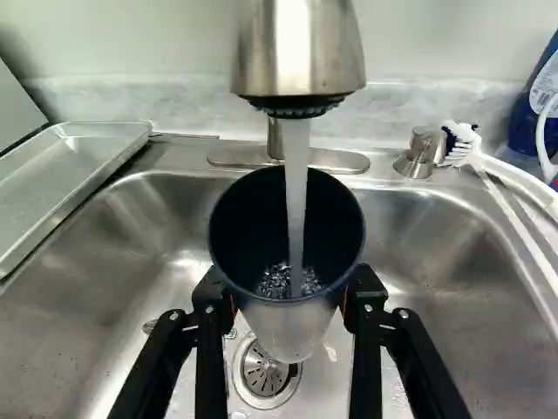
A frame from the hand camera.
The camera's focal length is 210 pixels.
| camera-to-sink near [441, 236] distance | 11.7 in. |
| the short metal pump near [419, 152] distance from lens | 11.0 in. |
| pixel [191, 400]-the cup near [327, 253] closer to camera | The cup near [327, 253]. |
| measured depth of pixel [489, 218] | 9.8 in. |
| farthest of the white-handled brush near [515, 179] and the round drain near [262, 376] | The round drain. |
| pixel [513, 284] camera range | 8.3 in. |
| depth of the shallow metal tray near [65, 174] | 13.7 in. |
